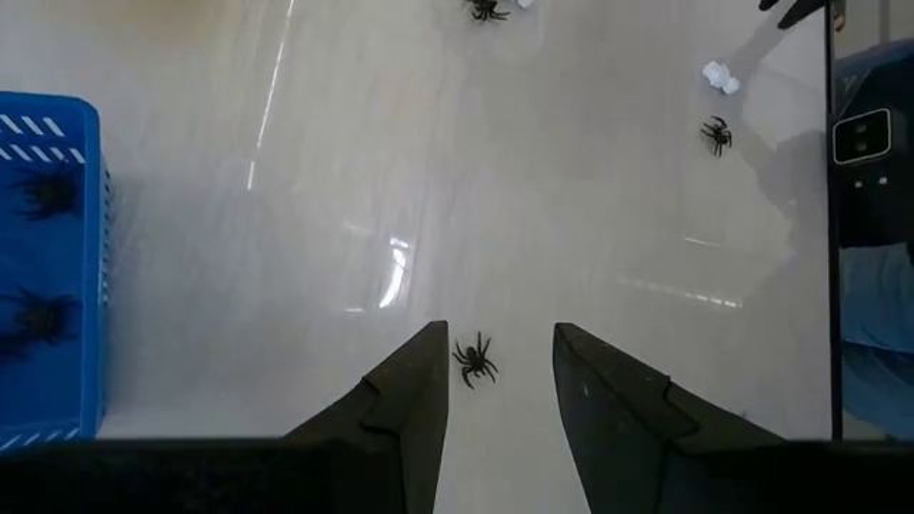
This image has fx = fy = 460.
Q: After spinning the image half a turn, is the black spider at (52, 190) on the left-hand side?
A: No.
Q: If a conveyor moved the black spider sideways until it reached the gripper, would it carry the black spider left or right in the camera image?
A: Right.
